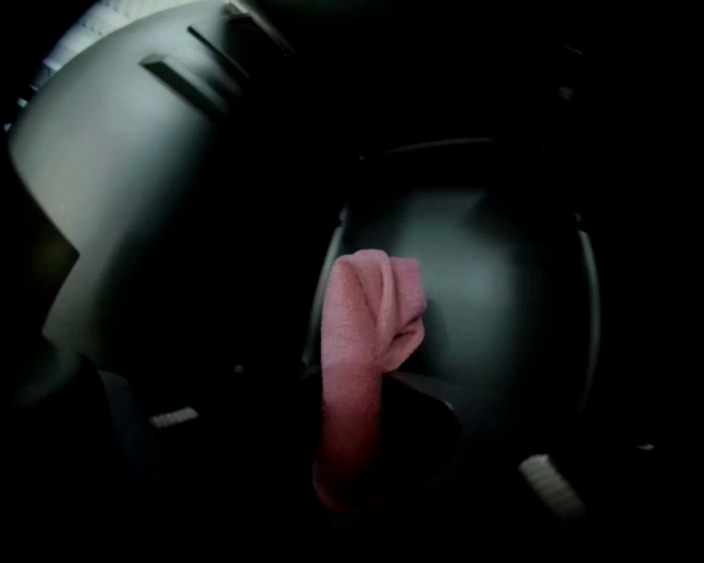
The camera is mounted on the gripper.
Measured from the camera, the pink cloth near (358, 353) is 7.2 centimetres away.
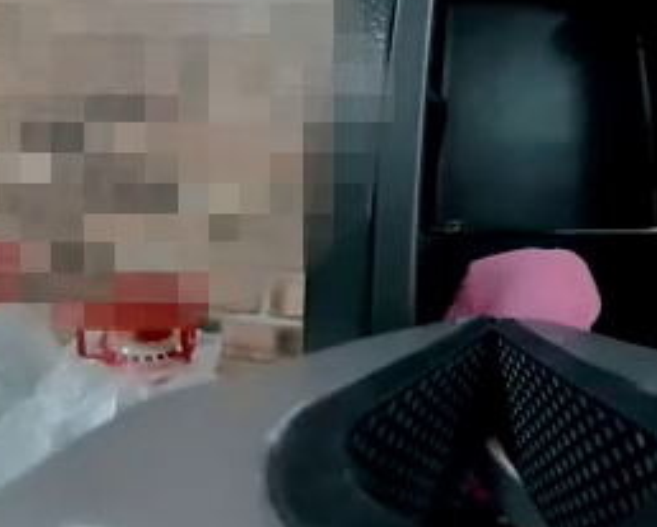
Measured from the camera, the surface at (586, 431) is 7.1 centimetres away.
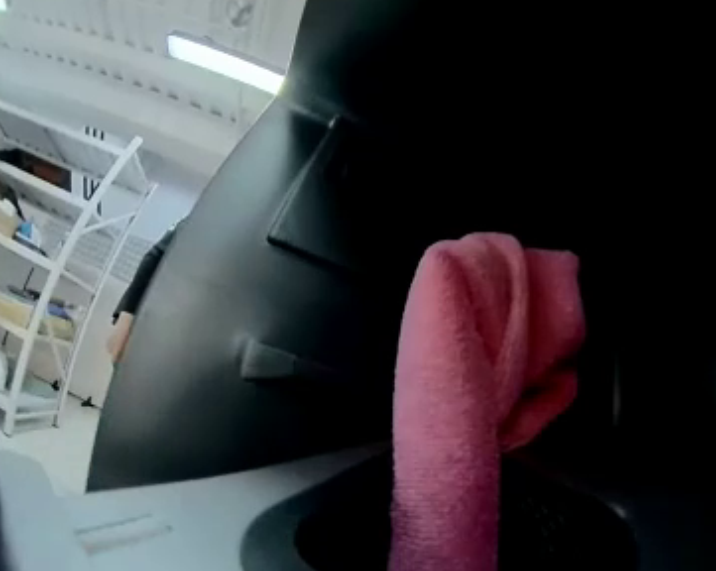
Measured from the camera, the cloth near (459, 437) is 6.6 centimetres away.
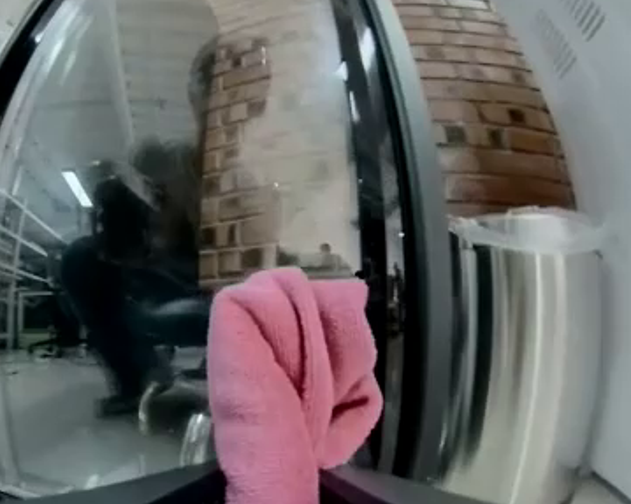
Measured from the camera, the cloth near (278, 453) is 5.7 centimetres away.
